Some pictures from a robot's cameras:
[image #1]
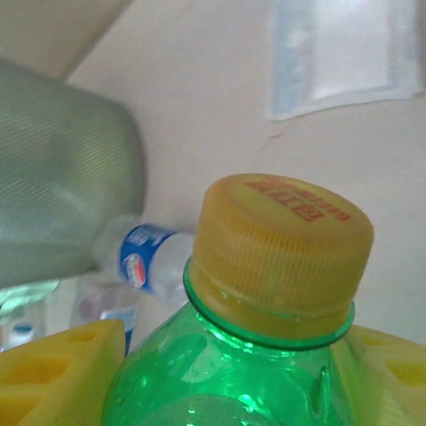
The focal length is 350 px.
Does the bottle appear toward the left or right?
left
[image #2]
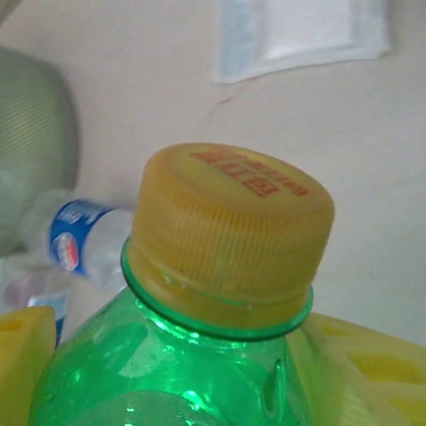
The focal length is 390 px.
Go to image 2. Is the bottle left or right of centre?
left
